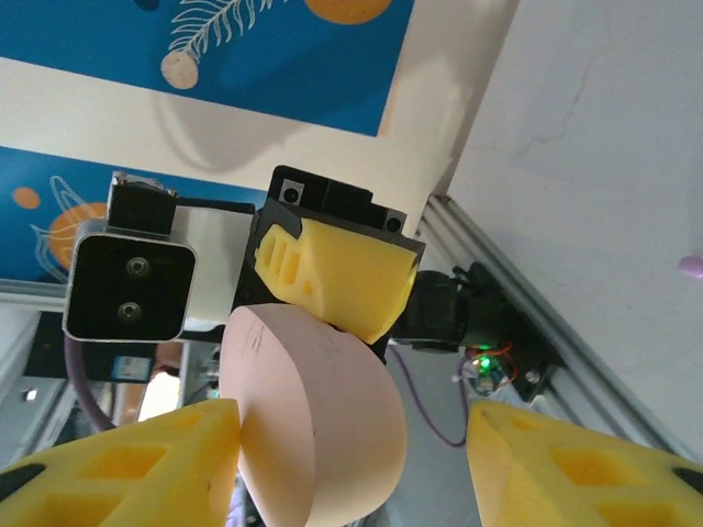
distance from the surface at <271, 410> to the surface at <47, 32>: 68.5cm.
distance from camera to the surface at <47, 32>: 55.6cm.
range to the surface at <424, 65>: 65.8cm.
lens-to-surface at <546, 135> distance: 49.5cm.
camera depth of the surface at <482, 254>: 59.1cm.
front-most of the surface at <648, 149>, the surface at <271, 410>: The surface at <271, 410>.
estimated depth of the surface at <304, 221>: 11.9cm.
